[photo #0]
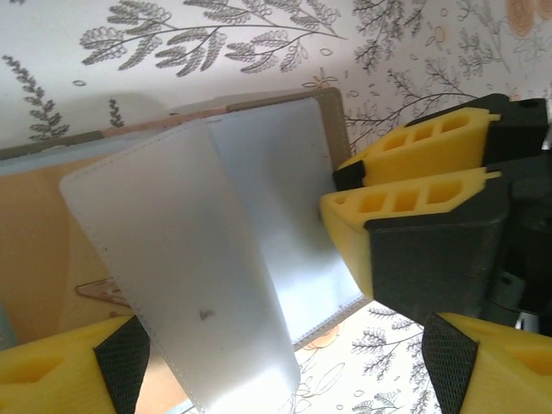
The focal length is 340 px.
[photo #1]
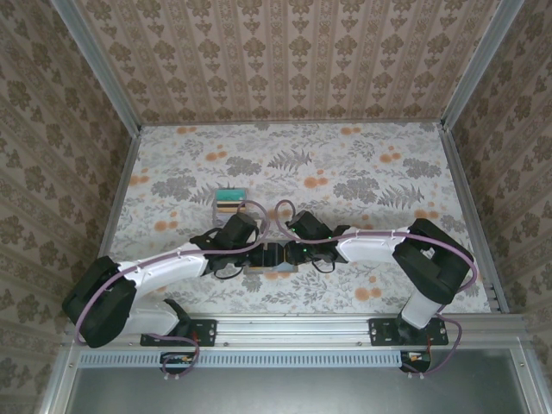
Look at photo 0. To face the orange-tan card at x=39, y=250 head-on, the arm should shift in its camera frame up.
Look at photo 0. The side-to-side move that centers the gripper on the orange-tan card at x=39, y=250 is 69 mm to the left.
